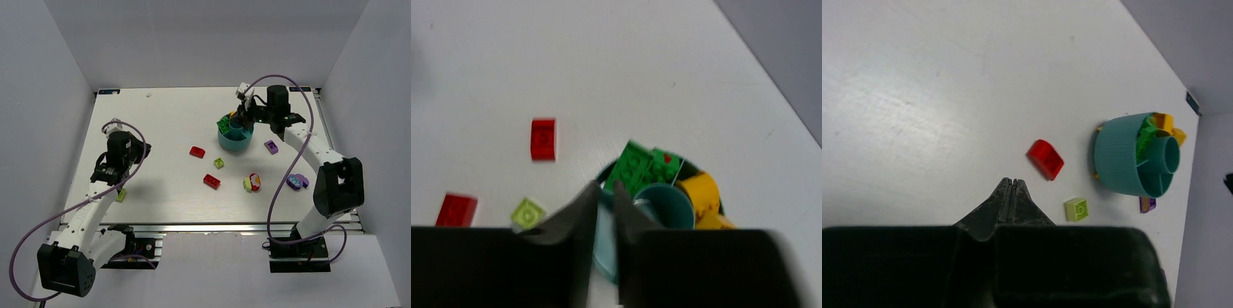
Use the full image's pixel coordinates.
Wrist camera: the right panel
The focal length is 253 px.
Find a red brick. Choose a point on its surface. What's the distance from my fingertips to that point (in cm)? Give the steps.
Where the fingertips would meet: at (1013, 184), depth: about 14.9 cm
Red brick: at (1046, 158), depth: about 37.7 cm
Forward = object depth - fingertip depth = 37.7 - 14.9 = 22.8 cm
Right of the fingertips: about 4.1 cm
Down from the fingertips: about -1.3 cm
Total distance = sqrt(forward^2 + right^2 + down^2) = sqrt(22.8^2 + 4.1^2 + (-1.3)^2) = 23.2 cm
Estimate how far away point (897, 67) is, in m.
0.275
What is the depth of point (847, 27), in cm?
24.8
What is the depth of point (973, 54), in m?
0.330
